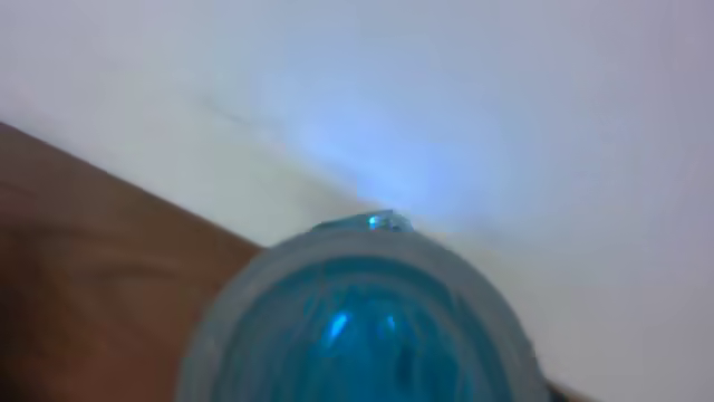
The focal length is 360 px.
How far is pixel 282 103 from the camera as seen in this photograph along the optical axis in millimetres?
291

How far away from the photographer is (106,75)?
323mm

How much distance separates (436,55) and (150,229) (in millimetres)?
323

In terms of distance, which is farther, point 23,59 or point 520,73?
point 23,59

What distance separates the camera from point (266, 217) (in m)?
0.37

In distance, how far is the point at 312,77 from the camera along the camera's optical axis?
0.27 metres

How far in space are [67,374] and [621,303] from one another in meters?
0.45

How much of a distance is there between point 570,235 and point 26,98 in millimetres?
534

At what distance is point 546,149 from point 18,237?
45.4 centimetres

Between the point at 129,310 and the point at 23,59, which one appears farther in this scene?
the point at 23,59

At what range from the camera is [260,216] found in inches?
14.58

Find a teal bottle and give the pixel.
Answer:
[357, 328]

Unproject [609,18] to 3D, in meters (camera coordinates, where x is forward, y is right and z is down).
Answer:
(0.208, 0.149, -0.105)

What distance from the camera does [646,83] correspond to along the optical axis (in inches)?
8.65

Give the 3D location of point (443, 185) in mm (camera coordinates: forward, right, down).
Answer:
(293, 73, -11)

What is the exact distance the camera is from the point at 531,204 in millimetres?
282

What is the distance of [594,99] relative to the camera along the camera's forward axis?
0.23m

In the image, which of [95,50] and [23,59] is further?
[23,59]
